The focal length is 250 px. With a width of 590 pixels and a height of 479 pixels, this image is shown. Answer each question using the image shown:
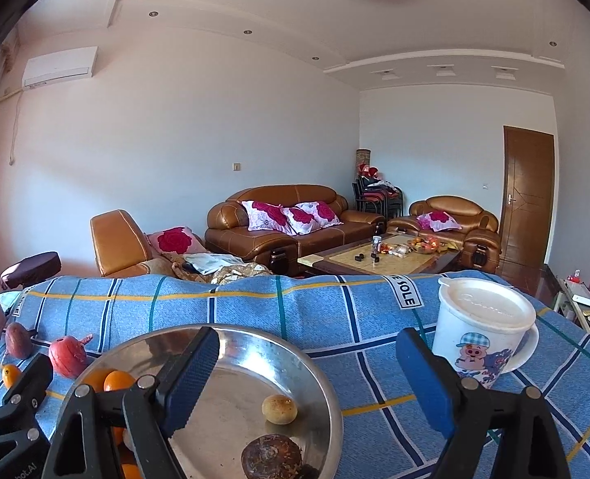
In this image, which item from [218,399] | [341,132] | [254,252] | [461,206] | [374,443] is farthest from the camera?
[341,132]

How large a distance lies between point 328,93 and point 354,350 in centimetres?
425.9

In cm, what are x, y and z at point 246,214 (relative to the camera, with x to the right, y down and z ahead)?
(-48.3, -25.0, 245.5)

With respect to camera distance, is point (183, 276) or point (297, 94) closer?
point (183, 276)

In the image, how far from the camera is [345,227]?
2.931 metres

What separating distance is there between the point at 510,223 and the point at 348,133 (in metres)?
3.096

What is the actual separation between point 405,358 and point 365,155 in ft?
15.331

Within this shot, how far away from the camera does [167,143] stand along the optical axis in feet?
7.146

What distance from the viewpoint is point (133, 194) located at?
202.5cm

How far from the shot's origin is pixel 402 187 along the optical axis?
3913mm

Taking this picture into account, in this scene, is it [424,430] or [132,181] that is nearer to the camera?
[424,430]

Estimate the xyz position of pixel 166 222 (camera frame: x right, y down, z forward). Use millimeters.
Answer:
(-1297, -190, 2303)

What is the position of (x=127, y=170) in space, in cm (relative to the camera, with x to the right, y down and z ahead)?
(-158.5, -68.7, 193.7)

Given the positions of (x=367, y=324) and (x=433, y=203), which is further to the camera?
(x=433, y=203)

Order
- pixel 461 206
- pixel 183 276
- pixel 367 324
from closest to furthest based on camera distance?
pixel 367 324
pixel 183 276
pixel 461 206

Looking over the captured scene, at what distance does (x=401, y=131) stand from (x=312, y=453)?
14.893ft

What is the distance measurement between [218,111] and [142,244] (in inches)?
80.06

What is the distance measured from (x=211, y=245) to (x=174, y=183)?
75.5 centimetres

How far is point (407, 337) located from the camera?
9.7 cm

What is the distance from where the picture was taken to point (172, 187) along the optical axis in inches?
90.37

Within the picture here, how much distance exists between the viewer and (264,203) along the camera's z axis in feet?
8.391

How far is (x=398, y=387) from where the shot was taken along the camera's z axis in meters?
0.196

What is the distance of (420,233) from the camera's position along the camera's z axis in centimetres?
282.9
